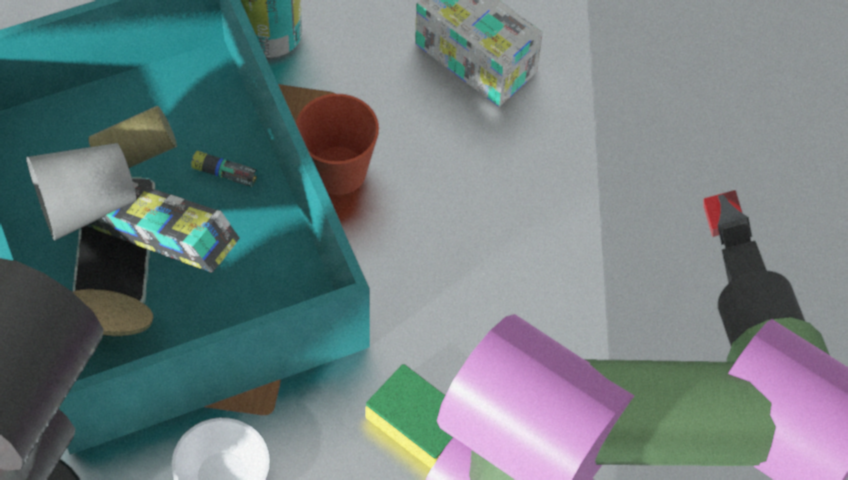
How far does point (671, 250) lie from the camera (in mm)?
2840

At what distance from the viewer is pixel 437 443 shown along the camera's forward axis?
1.712 metres

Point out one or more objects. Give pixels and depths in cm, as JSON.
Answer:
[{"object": "sponge", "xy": [410, 414], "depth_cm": 172.6}, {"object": "cylinder", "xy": [139, 136], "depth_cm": 177.5}]

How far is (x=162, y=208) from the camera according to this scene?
1741 mm

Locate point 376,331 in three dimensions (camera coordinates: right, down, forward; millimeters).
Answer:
(-46, 88, 1803)

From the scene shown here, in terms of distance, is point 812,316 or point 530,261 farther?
point 812,316

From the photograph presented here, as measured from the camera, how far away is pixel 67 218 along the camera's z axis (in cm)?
171.2

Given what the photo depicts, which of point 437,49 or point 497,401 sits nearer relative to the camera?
point 497,401

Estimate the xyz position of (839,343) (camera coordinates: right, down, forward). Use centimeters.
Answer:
(61.7, 15.4, 276.8)

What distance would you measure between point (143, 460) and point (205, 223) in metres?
0.230

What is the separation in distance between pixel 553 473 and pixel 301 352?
40.3cm

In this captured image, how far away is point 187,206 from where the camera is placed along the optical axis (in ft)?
5.668

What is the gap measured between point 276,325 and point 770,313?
44.0cm

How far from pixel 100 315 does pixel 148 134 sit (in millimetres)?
178

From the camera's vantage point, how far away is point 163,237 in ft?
5.642

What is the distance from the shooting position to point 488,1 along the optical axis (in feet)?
6.275

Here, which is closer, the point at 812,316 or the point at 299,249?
the point at 299,249

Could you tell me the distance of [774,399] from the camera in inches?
57.36
